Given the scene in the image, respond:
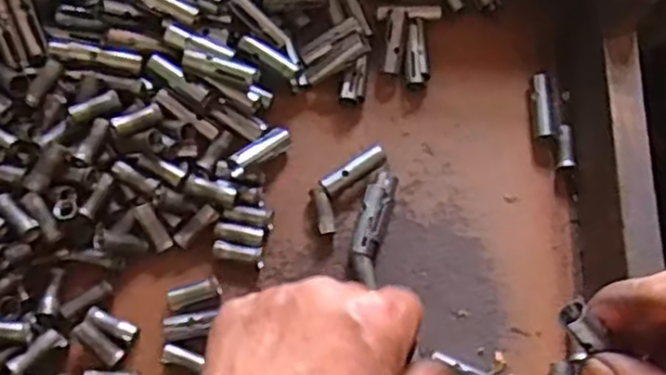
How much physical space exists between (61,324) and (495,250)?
0.22 metres

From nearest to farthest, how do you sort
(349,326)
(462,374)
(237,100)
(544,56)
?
(349,326) → (462,374) → (237,100) → (544,56)

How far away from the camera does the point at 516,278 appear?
1.222 ft

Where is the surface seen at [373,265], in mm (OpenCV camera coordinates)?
(21, 39, 366)

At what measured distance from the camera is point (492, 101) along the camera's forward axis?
0.40 m

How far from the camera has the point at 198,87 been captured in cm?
37.8

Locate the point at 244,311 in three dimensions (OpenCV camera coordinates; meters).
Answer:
(-0.034, 0.048, 0.287)

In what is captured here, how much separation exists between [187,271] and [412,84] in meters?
0.16

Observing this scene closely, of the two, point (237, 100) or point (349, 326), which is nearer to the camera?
point (349, 326)

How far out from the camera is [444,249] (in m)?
0.38

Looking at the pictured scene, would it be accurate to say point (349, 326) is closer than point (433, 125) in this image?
Yes

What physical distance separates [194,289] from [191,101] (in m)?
0.10

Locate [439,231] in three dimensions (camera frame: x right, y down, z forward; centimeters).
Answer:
(5.6, 2.3, 38.0)

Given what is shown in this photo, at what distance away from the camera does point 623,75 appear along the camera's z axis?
35.0 centimetres

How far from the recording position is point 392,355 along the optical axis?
0.886ft

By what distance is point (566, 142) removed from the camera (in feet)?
1.27

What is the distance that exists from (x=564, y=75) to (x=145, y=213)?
0.24 meters

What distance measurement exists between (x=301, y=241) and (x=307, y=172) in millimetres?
39

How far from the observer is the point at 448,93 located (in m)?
0.40

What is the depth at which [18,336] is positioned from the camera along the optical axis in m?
0.33

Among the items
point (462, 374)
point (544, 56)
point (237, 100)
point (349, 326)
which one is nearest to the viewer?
point (349, 326)

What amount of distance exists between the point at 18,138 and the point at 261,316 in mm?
163

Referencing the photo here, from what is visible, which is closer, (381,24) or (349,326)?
(349,326)
